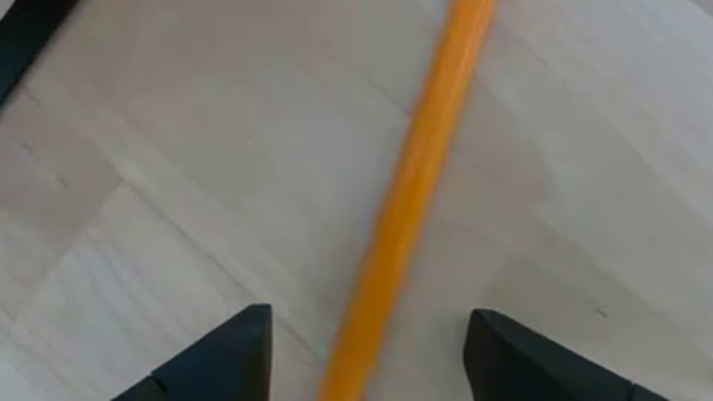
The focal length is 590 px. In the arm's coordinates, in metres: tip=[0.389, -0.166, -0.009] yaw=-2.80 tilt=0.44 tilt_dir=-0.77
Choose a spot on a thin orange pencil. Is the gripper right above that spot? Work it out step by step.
Thin orange pencil: pixel (416, 192)
Spot straight below the gripper: (376, 336)
Error right in the image ≈ 0.007 m
Error up in the image ≈ 0.027 m
Image right, in the arm's axes = (cos(yaw), sin(yaw)) = (cos(-2.80), sin(-2.80)) = (-0.942, -0.335)
Image up, in the arm's axes = (-sin(yaw), cos(yaw)) = (0.335, -0.942)
Move = error right · image right + error up · image up = 0.007 · (-0.942, -0.335) + 0.027 · (0.335, -0.942) = (0.002, -0.028) m
Target = tip + move = (0.389, -0.166) + (0.002, -0.028) = (0.391, -0.194) m
Distance to move = √(0.002² + (-0.028)²) = 0.028 m
Lined up (within 0.02 m)? 0.028 ≥ 0.02, so no
